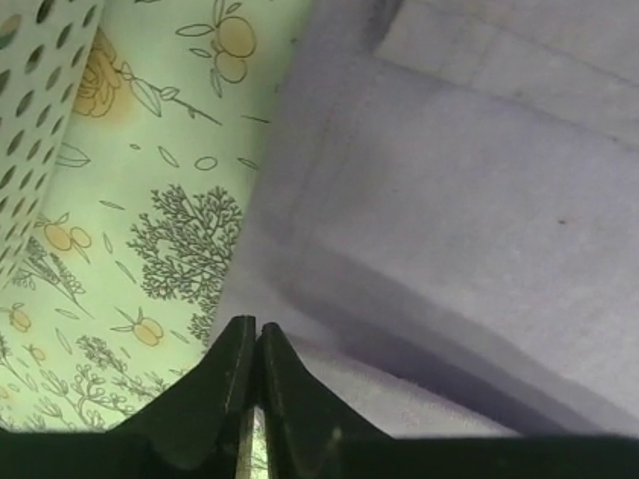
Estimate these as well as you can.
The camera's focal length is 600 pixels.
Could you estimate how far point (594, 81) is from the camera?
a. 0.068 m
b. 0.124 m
b.

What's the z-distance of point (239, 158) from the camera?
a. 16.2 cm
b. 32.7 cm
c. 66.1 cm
a.

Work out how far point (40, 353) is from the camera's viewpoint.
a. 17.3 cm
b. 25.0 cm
b.

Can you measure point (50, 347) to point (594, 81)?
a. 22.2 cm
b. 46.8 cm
a.

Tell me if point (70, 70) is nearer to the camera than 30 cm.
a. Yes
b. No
a.

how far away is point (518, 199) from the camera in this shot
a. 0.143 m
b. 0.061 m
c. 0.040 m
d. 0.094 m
a.

